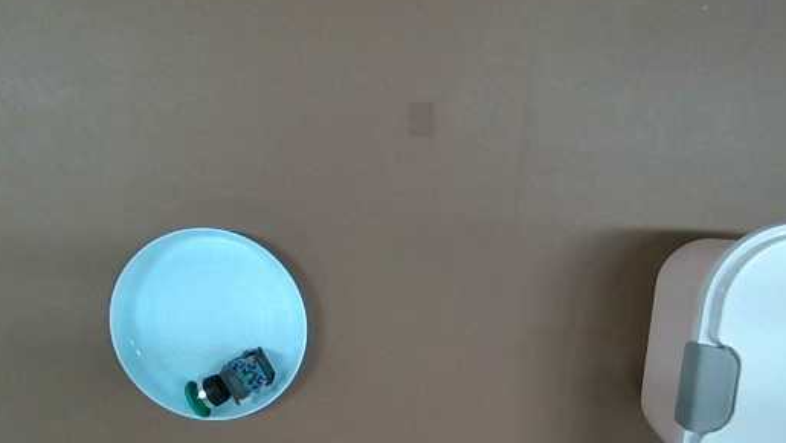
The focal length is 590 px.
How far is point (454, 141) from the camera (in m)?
0.534
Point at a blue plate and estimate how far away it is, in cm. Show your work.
Position in the image: (182, 300)
Edges: (137, 253), (279, 394)
Apparent size = √((279 − 137)² + (394 − 253)²) = 200 px
Physical size ≈ 18.5 cm
Distance from the camera = focal length × physical size / apparent size = 590 × 18.5 / 200 = 54.6 cm
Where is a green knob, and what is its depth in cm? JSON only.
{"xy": [243, 378], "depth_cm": 54.9}
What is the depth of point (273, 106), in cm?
52.8
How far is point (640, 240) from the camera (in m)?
0.551
